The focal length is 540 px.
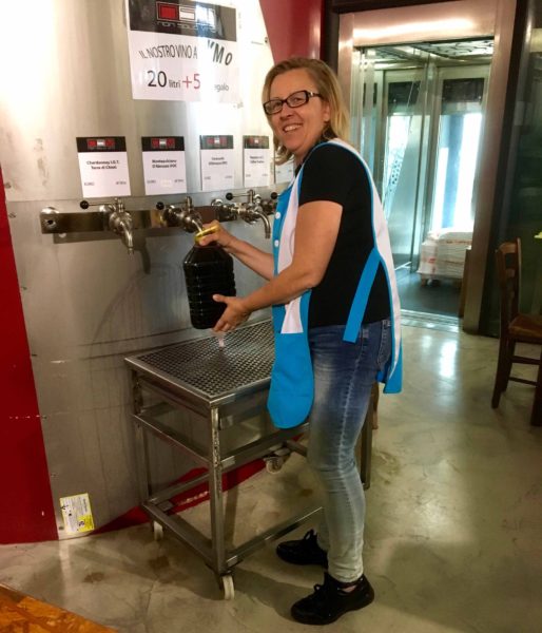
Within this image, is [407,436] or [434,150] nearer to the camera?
[407,436]

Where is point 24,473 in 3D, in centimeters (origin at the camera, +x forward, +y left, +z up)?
(183, 83, -53)

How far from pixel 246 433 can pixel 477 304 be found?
2.39m

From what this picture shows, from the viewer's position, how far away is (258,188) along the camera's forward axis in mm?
2070

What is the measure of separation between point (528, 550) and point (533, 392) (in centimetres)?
141

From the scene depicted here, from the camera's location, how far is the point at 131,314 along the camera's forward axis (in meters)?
1.82

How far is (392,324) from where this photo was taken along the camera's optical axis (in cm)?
142

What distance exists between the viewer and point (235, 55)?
1.85 m

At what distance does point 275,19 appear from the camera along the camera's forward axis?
2.00 m

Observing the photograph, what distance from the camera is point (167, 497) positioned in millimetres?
2002

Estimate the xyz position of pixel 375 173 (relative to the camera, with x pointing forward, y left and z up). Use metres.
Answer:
(4.85, -0.94, 1.28)

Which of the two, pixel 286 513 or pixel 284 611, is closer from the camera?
pixel 284 611

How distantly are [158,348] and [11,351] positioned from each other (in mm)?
468

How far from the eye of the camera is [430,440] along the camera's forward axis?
2.60 meters

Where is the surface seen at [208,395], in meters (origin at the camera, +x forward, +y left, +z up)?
(1.49, 0.17, -0.22)

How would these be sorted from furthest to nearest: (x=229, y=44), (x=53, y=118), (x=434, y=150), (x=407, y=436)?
(x=434, y=150)
(x=407, y=436)
(x=229, y=44)
(x=53, y=118)

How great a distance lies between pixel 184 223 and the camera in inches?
67.6

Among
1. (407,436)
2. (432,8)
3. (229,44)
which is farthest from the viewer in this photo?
(432,8)

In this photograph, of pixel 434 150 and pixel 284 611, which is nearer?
pixel 284 611

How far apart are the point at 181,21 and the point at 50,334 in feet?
3.47

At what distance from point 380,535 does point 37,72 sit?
6.08 ft

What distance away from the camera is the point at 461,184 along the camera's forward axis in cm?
528

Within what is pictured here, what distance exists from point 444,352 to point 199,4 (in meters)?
2.70
